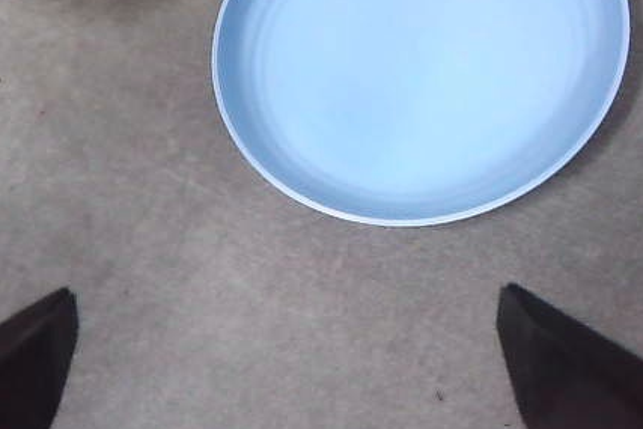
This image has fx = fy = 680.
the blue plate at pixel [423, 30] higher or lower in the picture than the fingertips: higher
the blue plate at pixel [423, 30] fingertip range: 25.6 centimetres
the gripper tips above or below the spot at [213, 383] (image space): above
